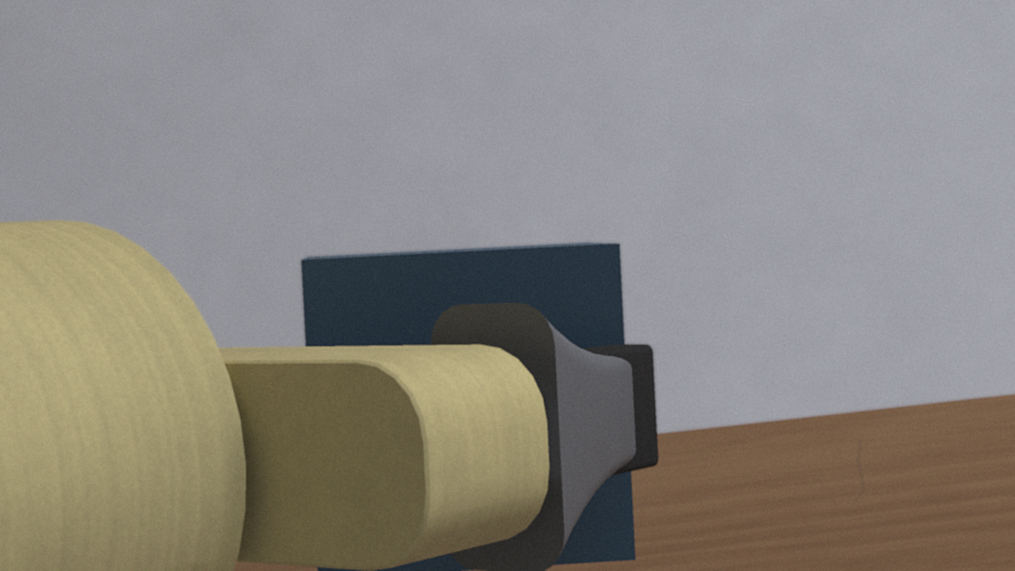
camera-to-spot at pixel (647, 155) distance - 134.1 centimetres
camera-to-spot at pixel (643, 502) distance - 52.5 centimetres
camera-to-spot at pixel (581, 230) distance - 131.8 centimetres
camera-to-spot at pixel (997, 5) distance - 138.9 centimetres
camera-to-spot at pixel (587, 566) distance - 51.8 centimetres
